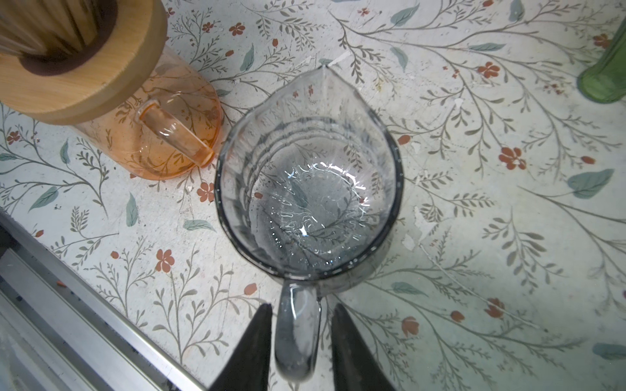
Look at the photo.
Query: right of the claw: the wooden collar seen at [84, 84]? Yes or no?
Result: No.
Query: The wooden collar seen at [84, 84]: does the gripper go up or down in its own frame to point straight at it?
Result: Up.
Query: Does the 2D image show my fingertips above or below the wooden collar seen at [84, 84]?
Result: Below.
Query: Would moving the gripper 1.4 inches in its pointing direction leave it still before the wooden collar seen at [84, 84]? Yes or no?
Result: Yes.
